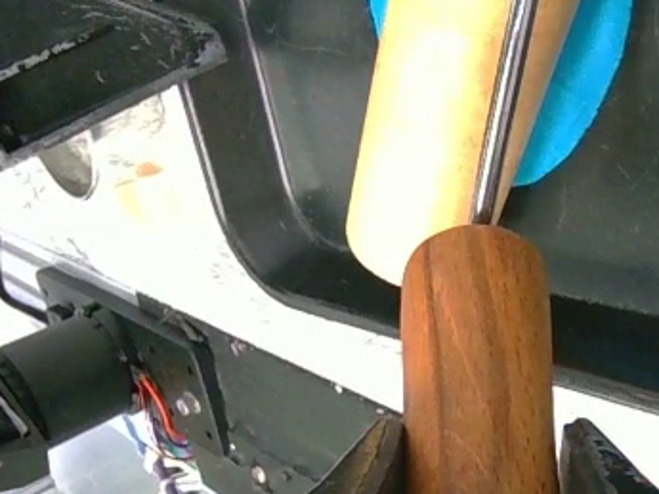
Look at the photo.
In the real scene, pixel <457, 308> and pixel <480, 46> are separated by 64 millimetres, point to point.
The range from the camera to pixel <457, 308> is 135 millimetres.
Measured from the camera, pixel <480, 46> is 172 millimetres away.
The depth at pixel <136, 262> is 460 millimetres.
The camera sees pixel <319, 124> at a depth of 291 millimetres.
Comparing how far pixel <585, 41> and pixel <478, 351> are from the camera, the nearer is pixel <478, 351>.
